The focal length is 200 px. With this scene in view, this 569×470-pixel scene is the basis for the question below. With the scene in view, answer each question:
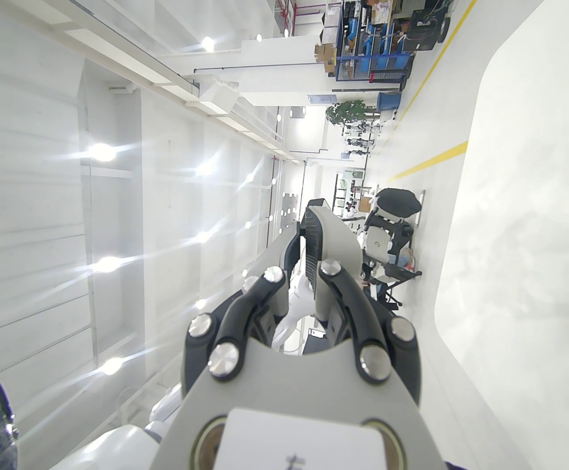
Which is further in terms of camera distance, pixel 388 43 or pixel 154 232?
pixel 154 232

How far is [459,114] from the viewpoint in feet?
6.158

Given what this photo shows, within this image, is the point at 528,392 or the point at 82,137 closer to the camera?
the point at 528,392

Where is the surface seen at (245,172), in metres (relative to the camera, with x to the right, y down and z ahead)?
(-1.879, -1.591, 6.592)

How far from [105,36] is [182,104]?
5.511 feet

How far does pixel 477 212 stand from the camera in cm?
36.8

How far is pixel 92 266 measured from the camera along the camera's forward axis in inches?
141.48

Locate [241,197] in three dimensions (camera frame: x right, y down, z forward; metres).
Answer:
(-1.984, -0.722, 6.510)

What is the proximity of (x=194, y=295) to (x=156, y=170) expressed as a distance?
316.1 cm

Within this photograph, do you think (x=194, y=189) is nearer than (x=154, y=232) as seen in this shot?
No

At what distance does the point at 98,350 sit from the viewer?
3734 mm

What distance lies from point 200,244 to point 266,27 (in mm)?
6181

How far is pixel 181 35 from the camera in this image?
168.63 inches

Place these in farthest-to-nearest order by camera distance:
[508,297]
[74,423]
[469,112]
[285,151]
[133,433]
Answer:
[285,151] > [74,423] > [469,112] > [133,433] > [508,297]

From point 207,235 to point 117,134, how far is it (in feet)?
9.056

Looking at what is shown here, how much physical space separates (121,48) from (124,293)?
4372 mm

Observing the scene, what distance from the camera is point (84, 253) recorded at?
3.548 metres

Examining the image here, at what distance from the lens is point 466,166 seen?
0.432 m

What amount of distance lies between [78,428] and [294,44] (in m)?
8.599

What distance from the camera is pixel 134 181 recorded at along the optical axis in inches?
153.61

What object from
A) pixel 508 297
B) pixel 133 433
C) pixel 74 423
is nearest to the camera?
pixel 508 297

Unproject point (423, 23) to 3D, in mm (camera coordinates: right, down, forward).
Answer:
(1632, -2620, 2643)

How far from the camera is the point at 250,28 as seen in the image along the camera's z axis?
518.7 centimetres
